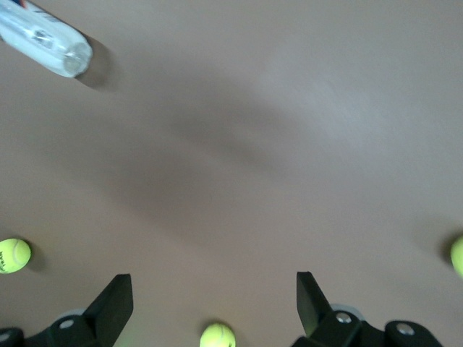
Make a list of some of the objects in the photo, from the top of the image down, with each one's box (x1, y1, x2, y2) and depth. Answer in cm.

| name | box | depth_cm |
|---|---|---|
| clear plastic bottle | [0, 0, 93, 77] | 42.3 |
| yellow-green tennis ball | [0, 239, 31, 274] | 56.7 |

